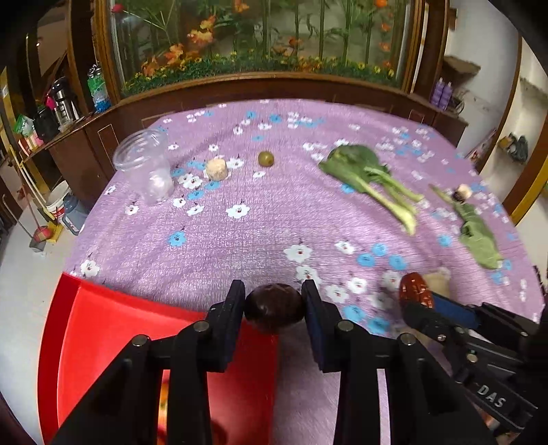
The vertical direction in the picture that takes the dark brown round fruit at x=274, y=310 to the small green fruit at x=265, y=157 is up.
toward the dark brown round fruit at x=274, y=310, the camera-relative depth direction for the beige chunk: closer
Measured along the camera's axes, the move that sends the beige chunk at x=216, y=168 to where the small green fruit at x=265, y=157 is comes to 6.6 centimeters right, 2.1 centimeters up and 2.2 centimeters forward.
